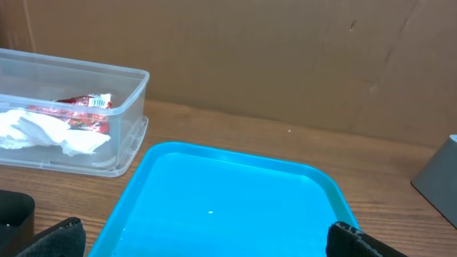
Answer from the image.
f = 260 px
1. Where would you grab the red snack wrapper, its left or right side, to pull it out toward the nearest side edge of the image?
Left.
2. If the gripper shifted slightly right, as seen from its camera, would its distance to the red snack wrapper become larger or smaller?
Larger.
